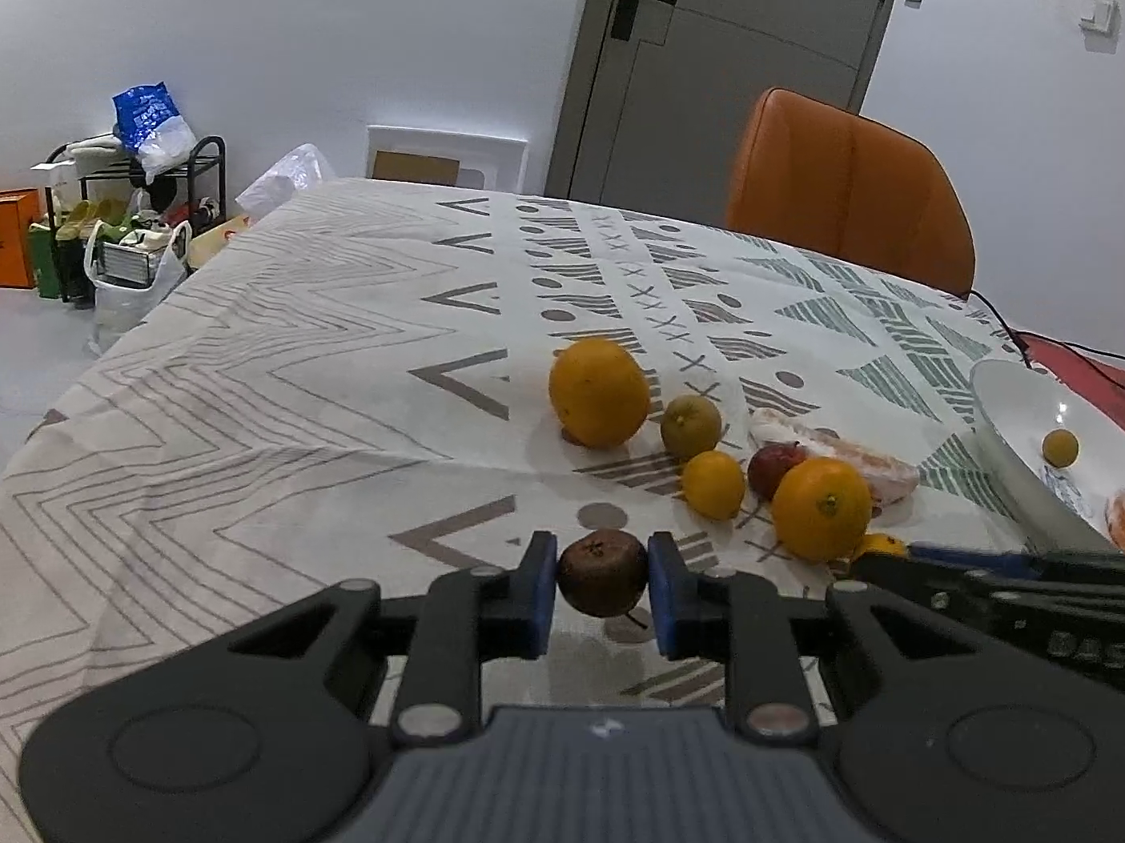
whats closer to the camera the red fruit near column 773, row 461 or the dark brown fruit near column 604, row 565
dark brown fruit

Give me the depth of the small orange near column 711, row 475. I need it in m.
0.21

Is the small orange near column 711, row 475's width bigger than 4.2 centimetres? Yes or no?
no

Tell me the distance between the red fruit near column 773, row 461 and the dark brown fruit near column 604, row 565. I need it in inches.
5

